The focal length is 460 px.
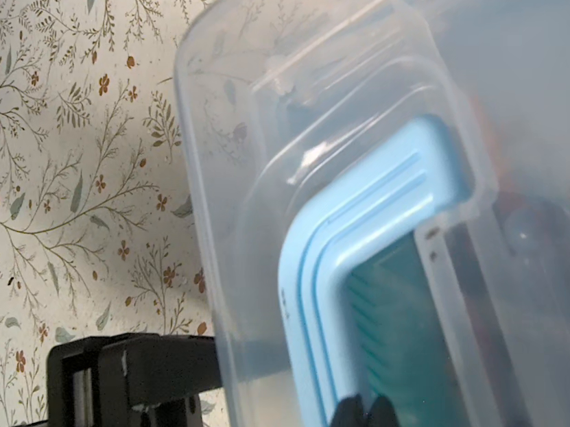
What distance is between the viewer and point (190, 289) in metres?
0.332

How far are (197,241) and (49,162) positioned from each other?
221 millimetres

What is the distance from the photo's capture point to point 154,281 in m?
0.358

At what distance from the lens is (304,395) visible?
0.109 metres

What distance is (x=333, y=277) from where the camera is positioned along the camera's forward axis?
0.108 metres

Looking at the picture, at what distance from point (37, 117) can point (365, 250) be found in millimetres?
473

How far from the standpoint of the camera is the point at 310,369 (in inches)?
4.25

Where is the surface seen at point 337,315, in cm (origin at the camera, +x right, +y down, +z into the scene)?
(1.3, 2.1, 10.7)

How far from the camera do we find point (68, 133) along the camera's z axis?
0.449 meters

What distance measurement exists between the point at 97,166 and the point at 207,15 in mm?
166

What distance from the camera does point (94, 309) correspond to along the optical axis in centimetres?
40.8

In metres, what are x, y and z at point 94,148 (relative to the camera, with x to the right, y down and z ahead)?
(-0.155, -0.054, 0.420)

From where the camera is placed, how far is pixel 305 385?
0.109 metres

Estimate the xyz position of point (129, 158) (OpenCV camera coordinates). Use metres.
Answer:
(-0.116, -0.042, 0.386)

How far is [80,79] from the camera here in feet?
1.448
